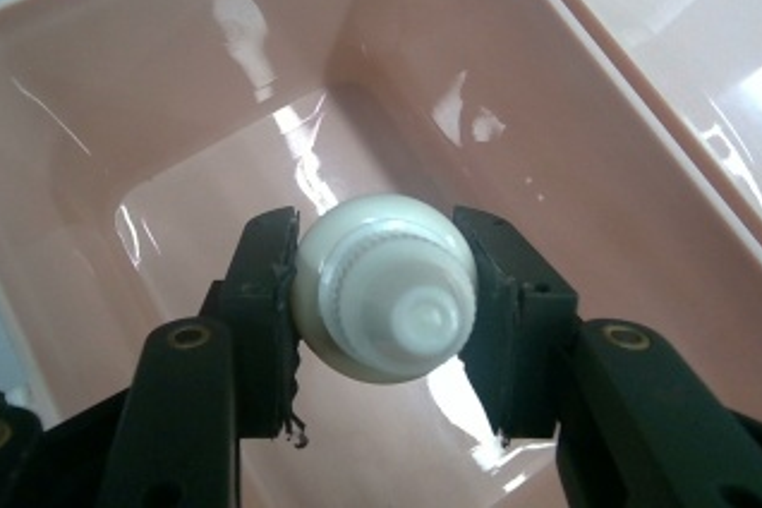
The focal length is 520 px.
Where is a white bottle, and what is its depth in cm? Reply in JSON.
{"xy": [386, 288], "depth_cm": 7.5}
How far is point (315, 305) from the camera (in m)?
0.08
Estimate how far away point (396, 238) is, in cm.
7.9
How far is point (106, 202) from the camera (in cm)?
23.9
